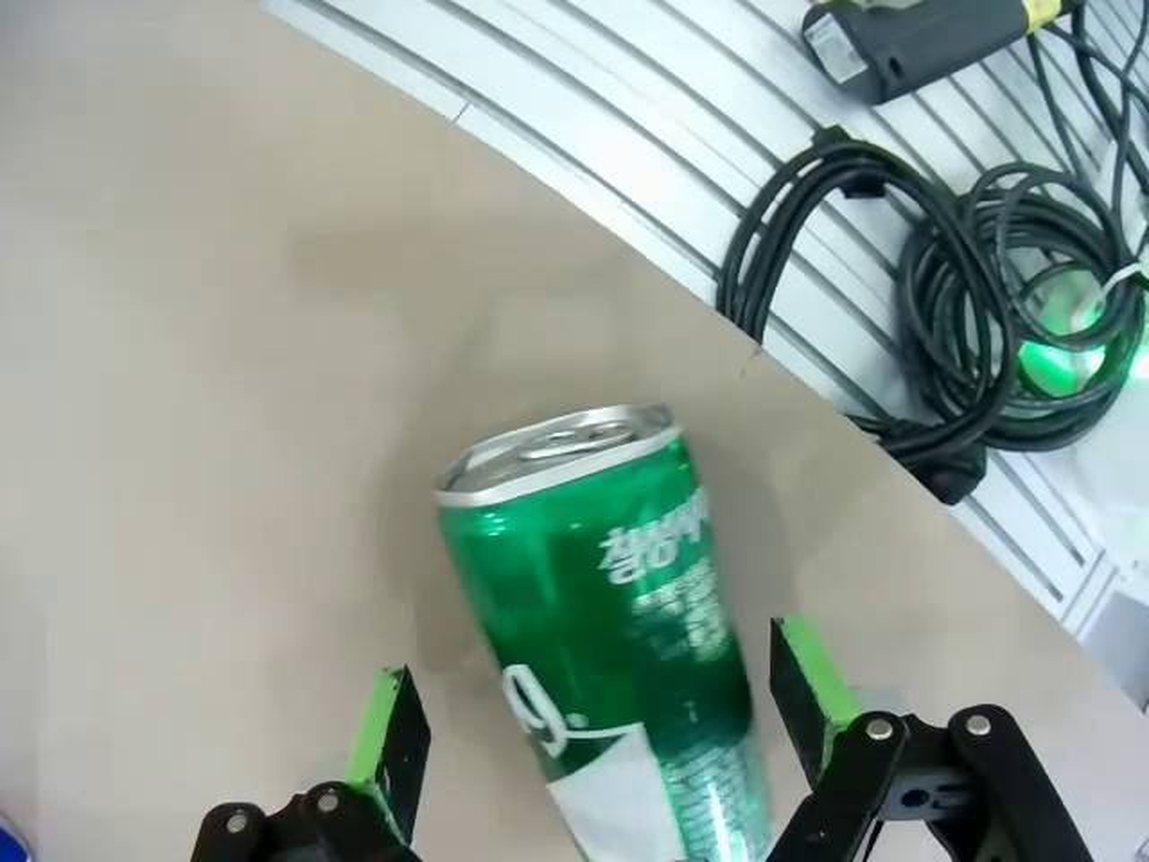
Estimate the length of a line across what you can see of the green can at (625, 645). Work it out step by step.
Physical size ≈ 4.0 cm
Opposite edges: (502, 675), (731, 621)
Apparent size = √((731 − 502)² + (675 − 621)²) = 235 px
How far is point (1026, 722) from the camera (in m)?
0.18
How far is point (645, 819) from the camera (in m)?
0.10
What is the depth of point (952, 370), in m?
0.27
